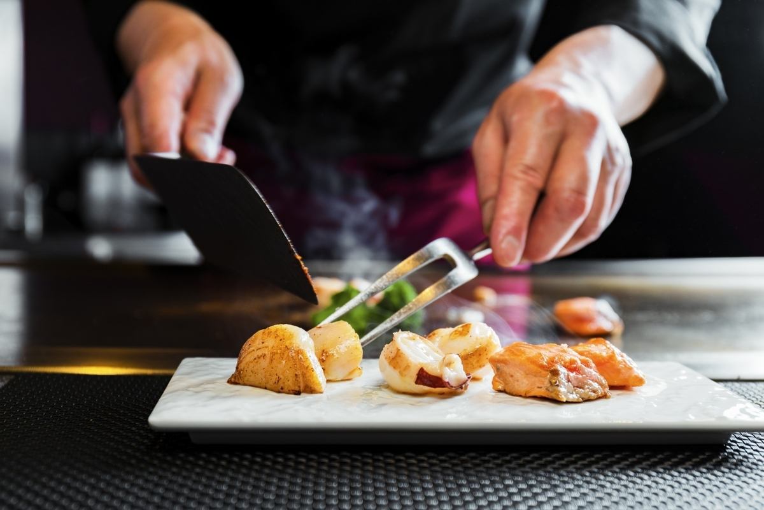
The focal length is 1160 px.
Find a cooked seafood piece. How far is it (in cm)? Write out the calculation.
Pixel: (546, 372)
Endpoints: (491, 363), (606, 383)
Apparent span = sqrt((606 - 491)^2 + (383 - 363)^2) = 117 px
Real span: about 5.1 cm
Distance = focal length * real span / apparent span = 1160 * 5.1 / 117 = 50.6 cm
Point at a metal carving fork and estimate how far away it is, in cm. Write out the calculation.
Pixel: (428, 294)
Endpoints: (319, 324), (488, 243)
Apparent span = sqrt((488 - 319)^2 + (324 - 243)^2) = 187 px
Real span: about 9.8 cm
Distance = focal length * real span / apparent span = 1160 * 9.8 / 187 = 60.8 cm
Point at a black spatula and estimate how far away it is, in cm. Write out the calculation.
Pixel: (228, 221)
Endpoints: (148, 155), (317, 299)
Apparent span = sqrt((317 - 148)^2 + (299 - 155)^2) = 222 px
Real span: about 11.9 cm
Distance = focal length * real span / apparent span = 1160 * 11.9 / 222 = 62.2 cm
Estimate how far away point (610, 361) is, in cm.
52.4
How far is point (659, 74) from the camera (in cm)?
82.7
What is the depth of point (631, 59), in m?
0.795
